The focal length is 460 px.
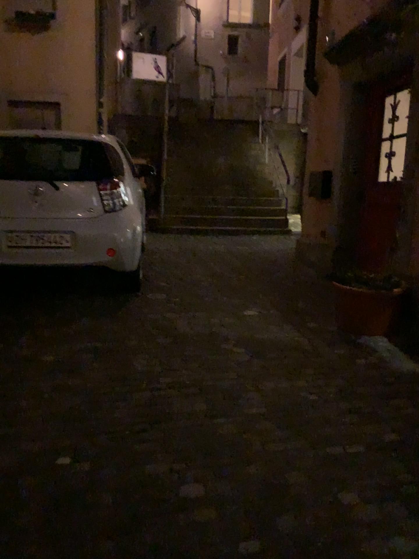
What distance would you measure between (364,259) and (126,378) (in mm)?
2152

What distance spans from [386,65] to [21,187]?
3.25m

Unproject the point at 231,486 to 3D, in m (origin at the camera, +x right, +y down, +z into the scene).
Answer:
(0.09, 0.85, 1.83)

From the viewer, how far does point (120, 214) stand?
3916 mm

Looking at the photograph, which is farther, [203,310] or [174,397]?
[203,310]

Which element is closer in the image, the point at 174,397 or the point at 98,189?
the point at 174,397

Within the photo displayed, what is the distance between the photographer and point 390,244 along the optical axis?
3859mm

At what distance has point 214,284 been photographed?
451 cm

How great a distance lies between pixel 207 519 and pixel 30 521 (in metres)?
0.63

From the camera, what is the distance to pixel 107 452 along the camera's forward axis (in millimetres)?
2021

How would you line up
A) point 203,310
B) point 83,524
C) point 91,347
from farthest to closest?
1. point 203,310
2. point 91,347
3. point 83,524

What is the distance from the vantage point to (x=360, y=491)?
5.98 feet

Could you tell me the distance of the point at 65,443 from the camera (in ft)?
6.80

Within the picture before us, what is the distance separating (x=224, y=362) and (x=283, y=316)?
972 mm

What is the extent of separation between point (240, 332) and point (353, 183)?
2.19 metres

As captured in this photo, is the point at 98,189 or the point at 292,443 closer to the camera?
the point at 292,443

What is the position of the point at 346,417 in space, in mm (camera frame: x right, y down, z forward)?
(698, 725, 2326)

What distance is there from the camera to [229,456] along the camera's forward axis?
2.01m

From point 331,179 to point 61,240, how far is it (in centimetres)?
288

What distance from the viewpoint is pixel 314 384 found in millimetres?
2652

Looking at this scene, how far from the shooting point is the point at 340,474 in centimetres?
192

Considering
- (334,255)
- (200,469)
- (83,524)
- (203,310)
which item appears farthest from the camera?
(334,255)

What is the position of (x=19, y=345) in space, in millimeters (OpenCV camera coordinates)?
(-1266, 480, 3090)
